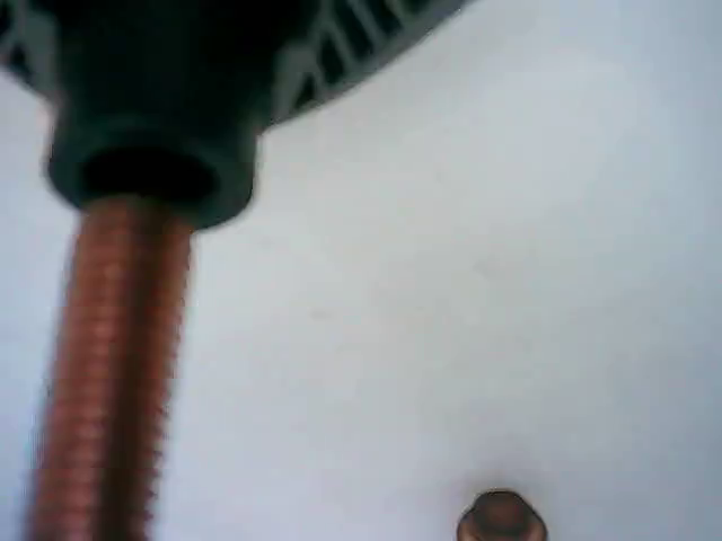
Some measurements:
A string stretched from point column 309, row 485 to point column 182, row 450 would measure 4.8 centimeters.
A string stretched from point column 366, row 491 to point column 421, row 502 would measure 2.1 centimeters.
A string stretched from point column 239, row 493 to point column 368, row 494 would measure 4.7 centimeters.
Measured from the camera, point column 182, row 450 is 18.8 centimeters away.
The camera is separated from point column 309, row 485 by 18.8 centimeters.
The distance between the lens and point column 246, row 503 is 18.7 centimeters.
The z-distance from the camera to point column 366, row 491 is 18.9 centimeters.
The estimated depth of point column 239, row 493 from the camera is 18.7 centimeters.
